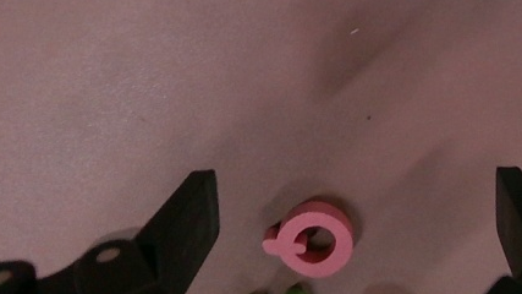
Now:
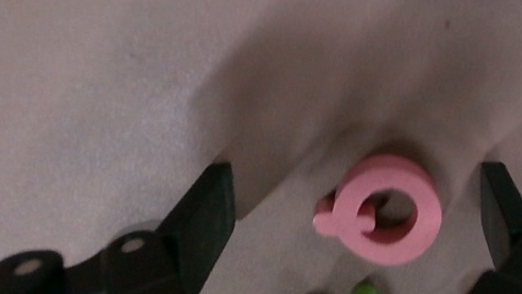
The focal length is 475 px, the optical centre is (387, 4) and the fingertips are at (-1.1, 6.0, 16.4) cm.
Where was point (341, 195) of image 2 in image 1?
[284, 227]
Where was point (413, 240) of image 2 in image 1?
[331, 262]
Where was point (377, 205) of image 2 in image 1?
[308, 236]
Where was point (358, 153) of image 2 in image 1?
[298, 200]
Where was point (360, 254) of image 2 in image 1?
[293, 267]
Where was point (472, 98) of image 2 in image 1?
[383, 170]
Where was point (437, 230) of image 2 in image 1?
[348, 256]
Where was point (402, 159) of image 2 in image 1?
[330, 207]
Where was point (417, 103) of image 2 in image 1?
[343, 170]
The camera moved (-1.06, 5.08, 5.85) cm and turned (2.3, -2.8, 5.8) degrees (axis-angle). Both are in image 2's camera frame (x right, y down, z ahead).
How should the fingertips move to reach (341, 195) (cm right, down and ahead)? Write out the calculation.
In image 1: (284, 227)
Lens distortion: small
Corrected for the turn = (284, 227) rotated by (-2.3, 2.8, -5.8) degrees = (330, 257)
Disparity in y = 257 - 195 = 62 px
Pixels from centre = 257 - 4 = 253 px
Depth = (focal length × move down - pixels from centre × move ahead) / disparity = (475 × 5.08 - 253 × 5.85) / 62 = (2413 - 1480.05) / 62 = 932.95 / 62 = 15.0 cm
Right of the camera = (x - centre x) × depth / focal length = (341 - 387) × 15.0 / 475 = -1.5 cm
Down from the camera = (y - centre y) × depth / focal length = (195 - 4) × 15.0 / 475 = 6.0 cm
From the fingertips = (right, down, depth) - fingertips = (-1.5, 6.0, 15.0) - (-1.1, 6.0, 16.4) = (-0.4, 0.0, -1.4) cm
Would the fingertips close on that exact spot? yes
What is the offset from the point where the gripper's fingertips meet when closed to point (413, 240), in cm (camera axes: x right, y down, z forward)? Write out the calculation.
In image 1: (331, 262)
Lens distortion: small
Corrected for the turn = (331, 262) rotated by (-2.3, 2.8, -5.8) degrees = (381, 290)
Disparity in y = 290 - 240 = 50 px
Pixels from centre = 290 - 4 = 286 px
Depth = (focal length × move down - pixels from centre × move ahead) / disparity = (475 × 5.08 - 286 × 5.85) / 50 = (2413 - 1673.1) / 50 = 739.9 / 50 = 14.8 cm
Right of the camera = (x - centre x) × depth / focal length = (413 - 387) × 14.8 / 475 = 0.8 cm
Down from the camera = (y - centre y) × depth / focal length = (240 - 4) × 14.8 / 475 = 7.4 cm
From the fingertips = (right, down, depth) - fingertips = (0.8, 7.4, 14.8) - (-1.1, 6.0, 16.4) = (1.9, 1.4, -1.6) cm
Would the fingertips close on that exact spot? maybe
